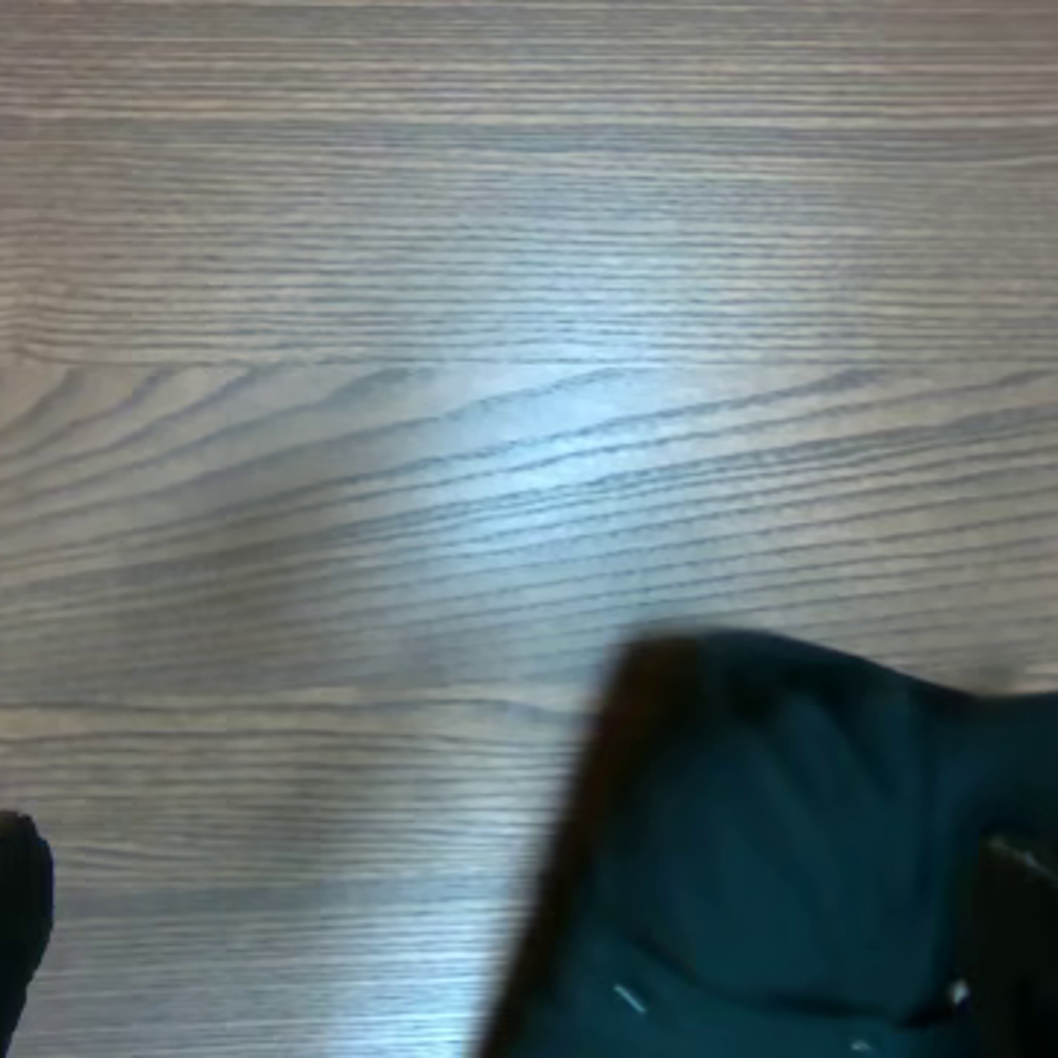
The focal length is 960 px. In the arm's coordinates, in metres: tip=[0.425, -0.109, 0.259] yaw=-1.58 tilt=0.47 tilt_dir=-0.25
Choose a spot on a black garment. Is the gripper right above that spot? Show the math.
Black garment: pixel (818, 792)
Where the gripper would land: (421, 621)
Gap right in the picture ≈ 0.148 m
Gap up in the picture ≈ -0.062 m
Picture right, in the arm's axes = (cos(yaw), sin(yaw)) = (cos(-1.58), sin(-1.58)) = (-0.009, -1.000)
Picture up, in the arm's axes = (-sin(yaw), cos(yaw)) = (1.000, -0.009)
Move = gap right × picture right + gap up × picture up = 0.148 × (-0.009, -1.000) + (-0.062) × (1.000, -0.009) = (-0.063, -0.147) m
Goal = tip + move = (0.425, -0.109) + (-0.063, -0.147) = (0.362, -0.256) m
Length of the move = √((-0.063)² + (-0.147)²) = 0.160 m
Lined up (within 0.02 m)? 0.160 ≥ 0.02, so no
